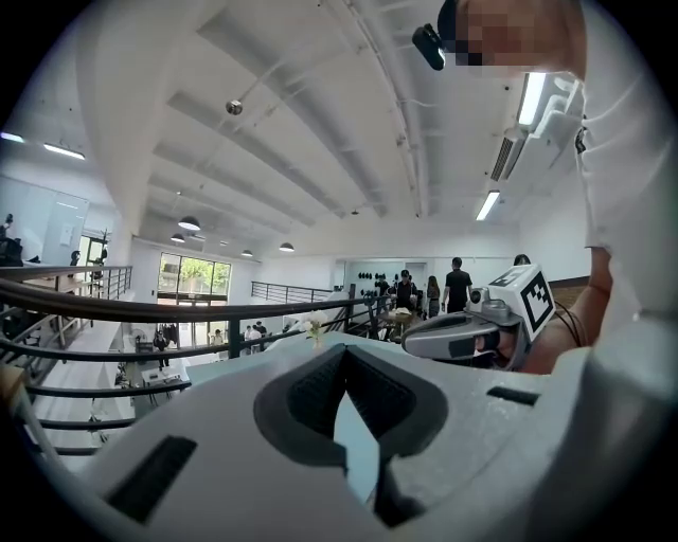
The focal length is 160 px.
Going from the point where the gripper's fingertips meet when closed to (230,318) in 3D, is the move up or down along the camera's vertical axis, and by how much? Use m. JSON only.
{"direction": "down", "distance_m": 0.226}

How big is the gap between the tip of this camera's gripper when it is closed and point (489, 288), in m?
0.195

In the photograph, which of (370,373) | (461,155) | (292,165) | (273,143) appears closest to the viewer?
(370,373)

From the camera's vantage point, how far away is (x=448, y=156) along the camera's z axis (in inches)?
87.66

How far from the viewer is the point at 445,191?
10.640ft

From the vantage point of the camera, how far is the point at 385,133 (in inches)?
84.18

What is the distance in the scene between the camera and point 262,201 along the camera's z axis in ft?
14.113

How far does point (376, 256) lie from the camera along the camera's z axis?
5.049m

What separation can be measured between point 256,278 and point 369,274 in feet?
16.066

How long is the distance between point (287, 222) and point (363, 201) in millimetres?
3129

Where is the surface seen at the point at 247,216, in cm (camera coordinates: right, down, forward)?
(-332.4, -179.1, 500.5)

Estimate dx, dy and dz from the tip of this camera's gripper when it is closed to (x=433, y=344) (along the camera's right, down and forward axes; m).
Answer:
(0.084, 0.024, 0.028)

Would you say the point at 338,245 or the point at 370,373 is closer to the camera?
the point at 370,373

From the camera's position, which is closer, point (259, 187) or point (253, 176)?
point (253, 176)

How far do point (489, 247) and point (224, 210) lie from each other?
8.043 metres

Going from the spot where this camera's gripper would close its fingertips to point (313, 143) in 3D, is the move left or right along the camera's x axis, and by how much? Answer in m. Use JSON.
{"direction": "left", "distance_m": 0.555}

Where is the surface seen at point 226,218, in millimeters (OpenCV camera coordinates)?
(-4227, -1783, 4963)

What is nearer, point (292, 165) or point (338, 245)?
point (292, 165)

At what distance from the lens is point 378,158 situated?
2760mm

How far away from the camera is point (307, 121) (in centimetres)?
193.2

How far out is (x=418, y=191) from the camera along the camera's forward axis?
3.204 metres

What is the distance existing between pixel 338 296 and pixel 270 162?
3.806 meters

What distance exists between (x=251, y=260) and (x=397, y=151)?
6879mm

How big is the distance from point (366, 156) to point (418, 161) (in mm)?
1024

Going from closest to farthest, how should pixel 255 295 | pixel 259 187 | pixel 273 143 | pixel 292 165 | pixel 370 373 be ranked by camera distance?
pixel 370 373 < pixel 273 143 < pixel 292 165 < pixel 259 187 < pixel 255 295

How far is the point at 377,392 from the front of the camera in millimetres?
67

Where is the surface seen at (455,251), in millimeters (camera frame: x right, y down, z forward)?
(3211, -452, 3988)
